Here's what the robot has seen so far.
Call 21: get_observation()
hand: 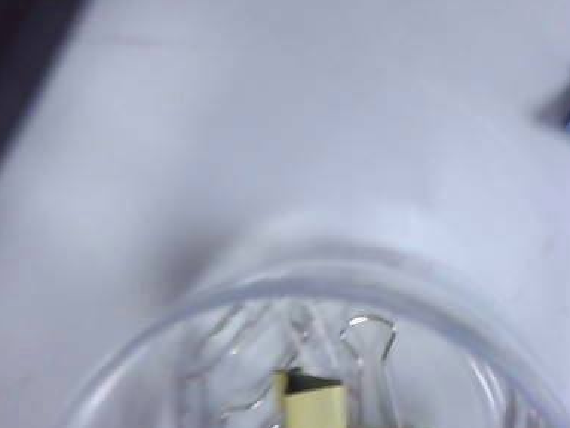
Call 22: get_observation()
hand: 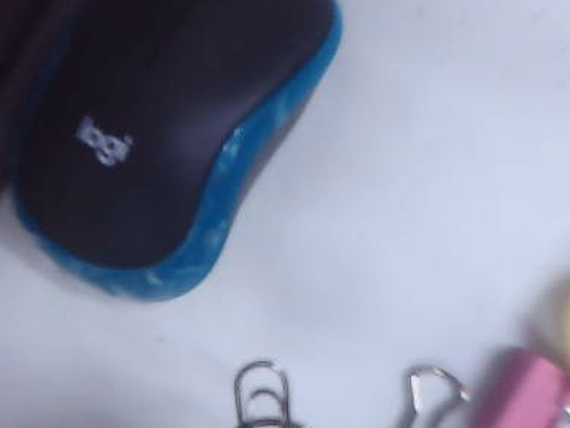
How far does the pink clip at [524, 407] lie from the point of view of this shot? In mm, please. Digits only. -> 150
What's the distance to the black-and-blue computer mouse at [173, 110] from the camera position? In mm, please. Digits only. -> 144
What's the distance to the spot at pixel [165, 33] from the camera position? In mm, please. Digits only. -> 149
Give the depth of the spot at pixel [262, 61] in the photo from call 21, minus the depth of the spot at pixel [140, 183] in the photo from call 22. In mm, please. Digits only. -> 25
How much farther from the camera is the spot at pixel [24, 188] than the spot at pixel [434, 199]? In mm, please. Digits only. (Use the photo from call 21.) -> 25
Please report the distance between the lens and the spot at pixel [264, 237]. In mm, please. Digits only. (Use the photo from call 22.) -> 174
